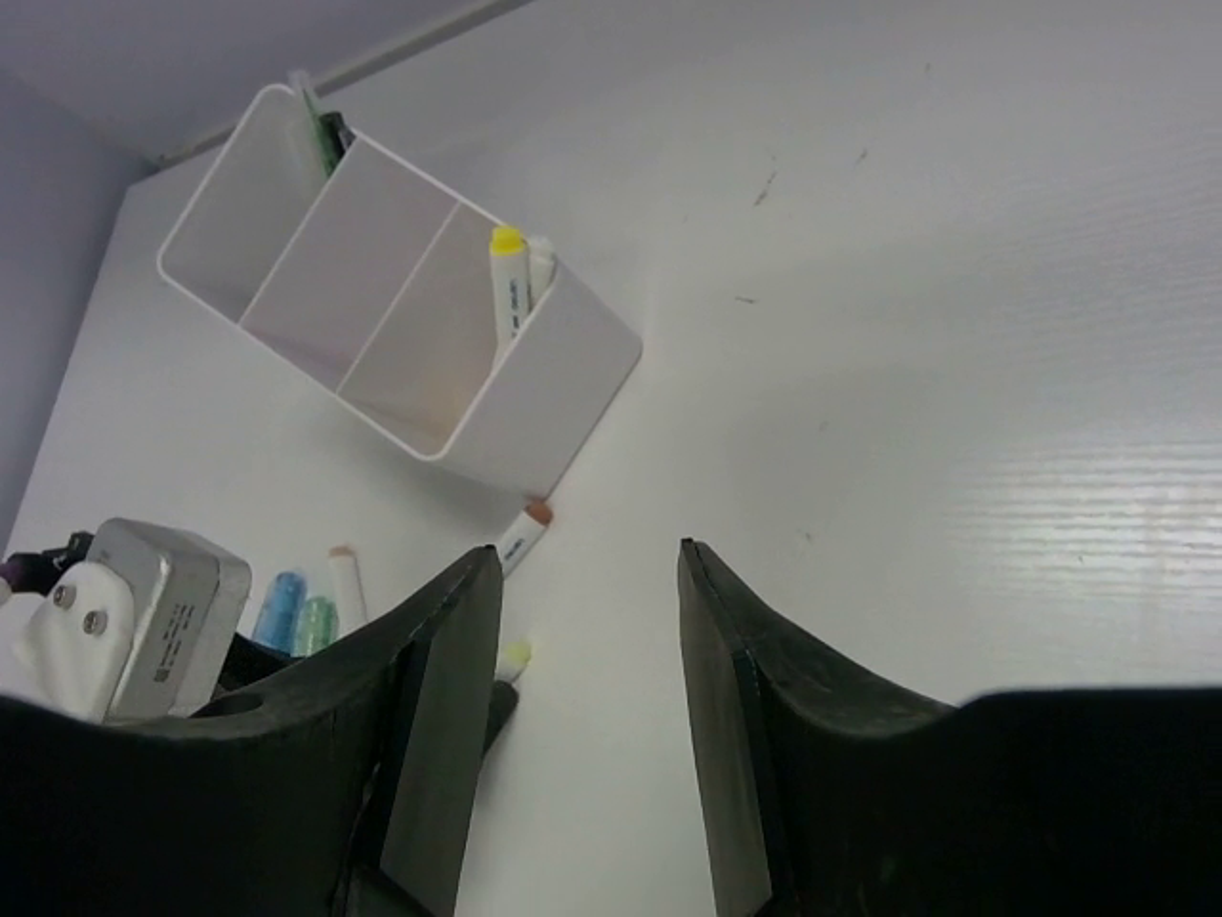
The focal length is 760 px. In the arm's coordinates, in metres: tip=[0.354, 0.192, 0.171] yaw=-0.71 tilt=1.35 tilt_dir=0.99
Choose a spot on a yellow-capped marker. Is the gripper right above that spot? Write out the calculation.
Yellow-capped marker: at (508, 287)
Spot straight below the gripper: (816, 669)
Error right in the image ≈ -0.068 m
Error up in the image ≈ 0.129 m
Image right, in the arm's axes = (cos(yaw), sin(yaw)) = (cos(-0.71), sin(-0.71)) = (0.758, -0.652)
Image up, in the arm's axes = (-sin(yaw), cos(yaw)) = (0.652, 0.758)
Move = error right × image right + error up × image up = -0.068 × (0.758, -0.652) + 0.129 × (0.652, 0.758) = (0.033, 0.142) m
New position = tip + move = (0.354, 0.192) + (0.033, 0.142) = (0.387, 0.334) m
Distance to move = √(0.033² + 0.142²) = 0.146 m
Lined up (within 0.02 m)? 0.146 ≥ 0.02, so no
